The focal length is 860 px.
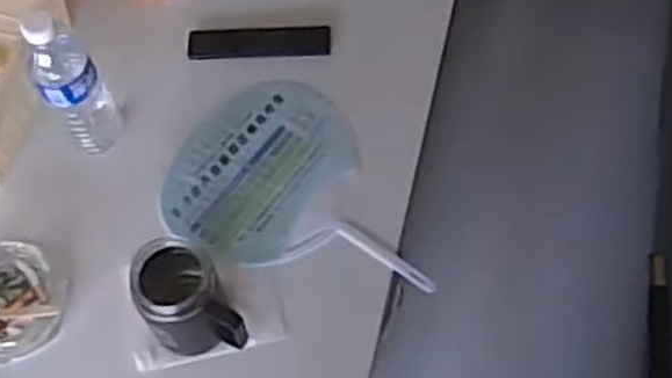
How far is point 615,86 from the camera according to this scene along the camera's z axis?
138.1 centimetres

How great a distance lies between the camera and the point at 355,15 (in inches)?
39.31

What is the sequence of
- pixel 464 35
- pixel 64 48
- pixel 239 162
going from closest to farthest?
1. pixel 64 48
2. pixel 239 162
3. pixel 464 35

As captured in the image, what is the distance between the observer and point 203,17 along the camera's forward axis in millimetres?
1003

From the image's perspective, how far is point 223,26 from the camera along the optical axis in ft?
3.279

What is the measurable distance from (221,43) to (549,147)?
2.095ft

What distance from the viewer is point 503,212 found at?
4.606ft

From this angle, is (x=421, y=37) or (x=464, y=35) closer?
(x=421, y=37)

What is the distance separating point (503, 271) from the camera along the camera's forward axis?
137.8cm

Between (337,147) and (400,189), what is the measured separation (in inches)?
3.31

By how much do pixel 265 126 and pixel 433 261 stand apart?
1.756 ft

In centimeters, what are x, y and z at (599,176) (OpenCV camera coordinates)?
(41.1, -1.9, 136.5)

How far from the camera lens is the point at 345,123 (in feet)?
3.078

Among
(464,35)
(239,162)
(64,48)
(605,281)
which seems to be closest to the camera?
(64,48)

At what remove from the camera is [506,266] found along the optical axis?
137.8 cm

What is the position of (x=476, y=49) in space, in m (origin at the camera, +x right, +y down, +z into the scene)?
(0.235, -0.235, 1.456)

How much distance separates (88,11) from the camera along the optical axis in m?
1.024

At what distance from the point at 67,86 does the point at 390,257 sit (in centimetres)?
35.8

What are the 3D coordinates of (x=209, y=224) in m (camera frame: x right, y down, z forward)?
(-0.132, 0.037, 0.900)

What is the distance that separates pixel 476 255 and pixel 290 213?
56.2 centimetres

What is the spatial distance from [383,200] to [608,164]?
1.980ft

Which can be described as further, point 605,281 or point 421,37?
point 605,281

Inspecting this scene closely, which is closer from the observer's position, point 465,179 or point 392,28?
point 392,28
